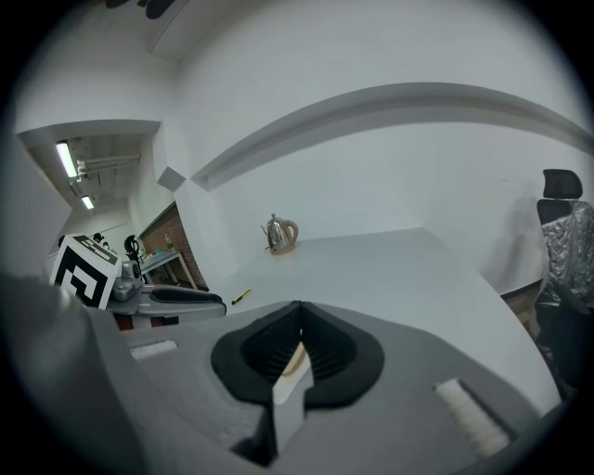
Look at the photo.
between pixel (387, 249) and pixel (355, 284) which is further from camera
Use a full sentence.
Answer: Of pixel (387, 249) and pixel (355, 284), the camera is farther from pixel (387, 249).
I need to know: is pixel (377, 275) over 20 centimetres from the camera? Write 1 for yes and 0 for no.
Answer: 1
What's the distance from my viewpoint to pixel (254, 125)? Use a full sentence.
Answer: Pixel (254, 125) lies at roughly 62.6 centimetres from the camera.
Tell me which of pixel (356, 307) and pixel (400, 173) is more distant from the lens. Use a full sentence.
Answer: As for pixel (356, 307) and pixel (400, 173), the farther away is pixel (400, 173).
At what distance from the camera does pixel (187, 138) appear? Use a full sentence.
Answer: In this image, the depth of pixel (187, 138) is roughly 83.7 centimetres.
